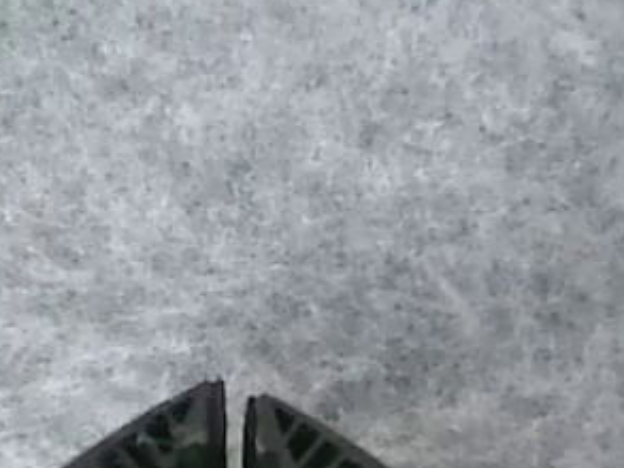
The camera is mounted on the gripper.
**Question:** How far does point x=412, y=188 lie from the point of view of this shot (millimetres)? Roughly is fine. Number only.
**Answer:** 145

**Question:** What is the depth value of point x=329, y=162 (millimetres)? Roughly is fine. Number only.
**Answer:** 147

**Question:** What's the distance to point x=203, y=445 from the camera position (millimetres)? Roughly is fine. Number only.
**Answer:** 115

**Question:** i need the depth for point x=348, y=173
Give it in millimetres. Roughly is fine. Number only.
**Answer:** 146

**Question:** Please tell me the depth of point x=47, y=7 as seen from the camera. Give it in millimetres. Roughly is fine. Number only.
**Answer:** 153

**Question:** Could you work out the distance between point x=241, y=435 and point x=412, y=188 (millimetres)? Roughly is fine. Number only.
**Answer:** 45

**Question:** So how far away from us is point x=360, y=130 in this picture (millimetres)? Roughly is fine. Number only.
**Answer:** 147

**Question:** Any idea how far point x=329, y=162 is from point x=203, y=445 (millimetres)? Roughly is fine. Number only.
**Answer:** 51

